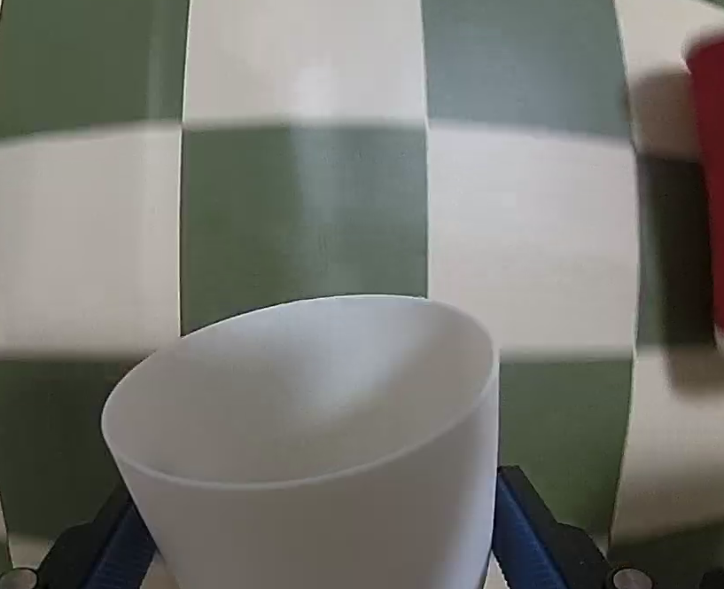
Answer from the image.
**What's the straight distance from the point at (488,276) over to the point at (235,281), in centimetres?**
9.3 centimetres.

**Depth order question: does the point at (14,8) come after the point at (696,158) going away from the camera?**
No.

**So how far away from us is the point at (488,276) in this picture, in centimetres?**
20.1 centimetres.

